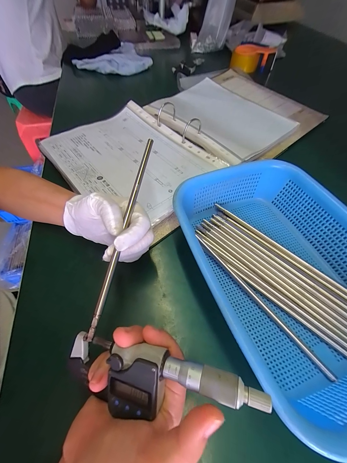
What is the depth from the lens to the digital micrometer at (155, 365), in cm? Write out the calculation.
Edge pixels: (71, 368), (271, 404)
Physical size parallel to the image plane ≈ 15.7 cm
Size in the image = √((271 - 71)² + (404 - 368)²) = 203 px
Focal length ≈ 190 px
Depth = focal length × physical size / size in the image = 190 × 15.7 / 203 = 14.7 cm
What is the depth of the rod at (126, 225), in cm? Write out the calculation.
Edge pixels: (153, 139), (88, 342)
Physical size parallel to the image plane ≈ 23.5 cm
Size in the image = √((153 - 88)² + (342 - 139)²) = 213 px
Depth = focal length × physical size / size in the image = 190 × 23.5 / 213 = 21.0 cm
